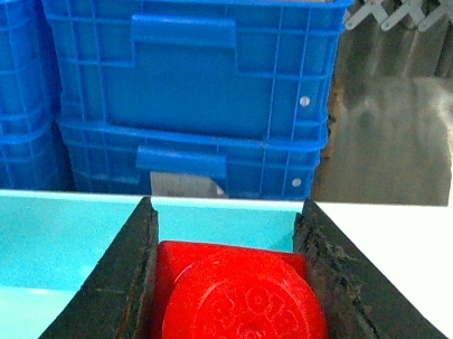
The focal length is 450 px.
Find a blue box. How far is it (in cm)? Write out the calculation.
Position in the image: (237, 67)
Endpoints: (61, 74), (339, 36)
Apparent span = sqrt((339 - 61)**2 + (74 - 36)**2) = 281 px
Real span ~ 30.1 cm
Depth = focal length * real span / apparent span = 450 * 30.1 / 281 = 48.2 cm
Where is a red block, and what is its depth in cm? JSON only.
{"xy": [235, 308], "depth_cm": 7.0}
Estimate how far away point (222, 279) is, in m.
0.073
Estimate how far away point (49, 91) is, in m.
0.530
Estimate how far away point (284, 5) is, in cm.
42.2
